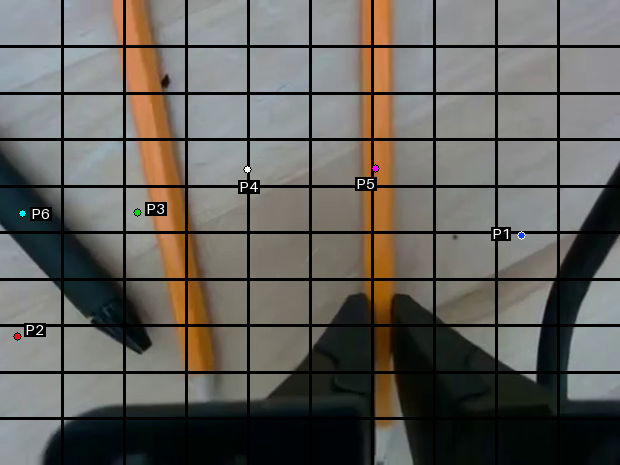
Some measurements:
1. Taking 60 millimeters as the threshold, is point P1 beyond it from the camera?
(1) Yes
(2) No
1
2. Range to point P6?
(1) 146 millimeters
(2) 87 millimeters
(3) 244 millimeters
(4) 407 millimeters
2
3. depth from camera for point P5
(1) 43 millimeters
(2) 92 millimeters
2
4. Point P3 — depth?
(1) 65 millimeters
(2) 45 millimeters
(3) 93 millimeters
3
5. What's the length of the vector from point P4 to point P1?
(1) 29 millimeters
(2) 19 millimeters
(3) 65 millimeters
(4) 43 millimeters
3
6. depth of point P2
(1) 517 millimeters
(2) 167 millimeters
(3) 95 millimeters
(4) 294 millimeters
3
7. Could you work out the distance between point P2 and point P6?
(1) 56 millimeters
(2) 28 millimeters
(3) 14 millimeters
2
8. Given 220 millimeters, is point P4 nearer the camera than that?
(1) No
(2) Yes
2
